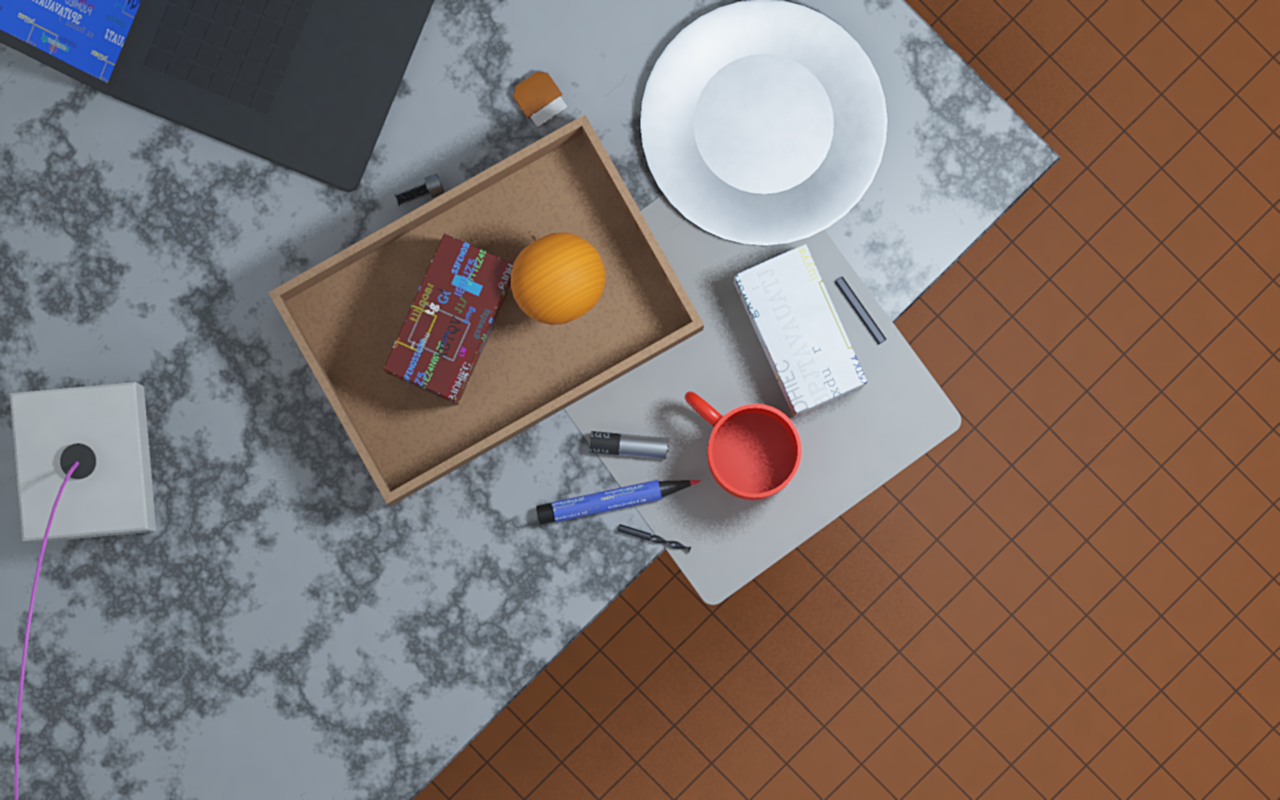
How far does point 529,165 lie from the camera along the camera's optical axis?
427.4 cm

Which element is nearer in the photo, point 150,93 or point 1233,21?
point 150,93

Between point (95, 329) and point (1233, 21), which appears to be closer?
point (95, 329)

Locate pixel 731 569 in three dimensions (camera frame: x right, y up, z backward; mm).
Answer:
(77, -142, -4260)

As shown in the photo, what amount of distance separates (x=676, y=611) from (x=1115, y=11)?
0.764m

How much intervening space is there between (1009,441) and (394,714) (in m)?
1.139

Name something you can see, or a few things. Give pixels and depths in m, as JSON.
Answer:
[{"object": "box", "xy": [450, 319], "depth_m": 4.193}]

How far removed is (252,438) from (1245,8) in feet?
4.654

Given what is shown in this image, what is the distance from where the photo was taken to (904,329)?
5.215 m

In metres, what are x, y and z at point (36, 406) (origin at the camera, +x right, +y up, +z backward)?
(-0.498, -0.005, -4.196)

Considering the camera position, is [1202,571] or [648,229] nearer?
[648,229]

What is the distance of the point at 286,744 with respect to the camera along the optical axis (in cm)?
425.6

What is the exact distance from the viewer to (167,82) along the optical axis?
4270 millimetres

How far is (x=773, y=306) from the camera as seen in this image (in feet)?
13.764

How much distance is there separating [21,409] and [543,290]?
1.458ft

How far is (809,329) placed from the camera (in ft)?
13.761

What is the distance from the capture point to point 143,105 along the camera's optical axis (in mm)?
4269

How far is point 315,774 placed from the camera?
425.4cm
